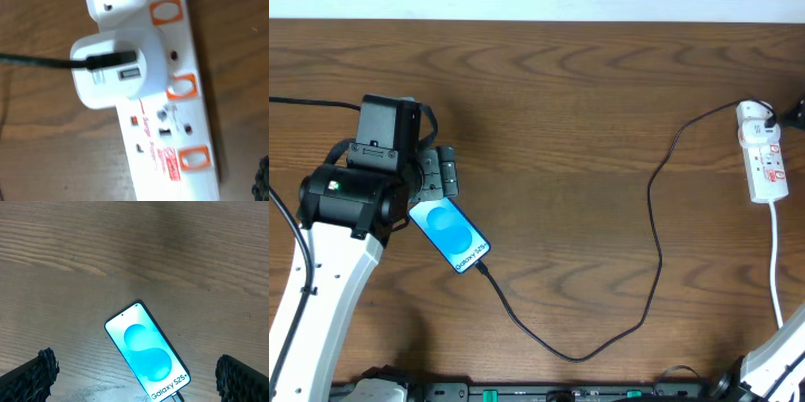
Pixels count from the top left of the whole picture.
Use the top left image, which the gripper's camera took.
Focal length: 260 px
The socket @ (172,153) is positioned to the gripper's right.
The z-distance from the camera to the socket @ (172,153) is 198 mm.
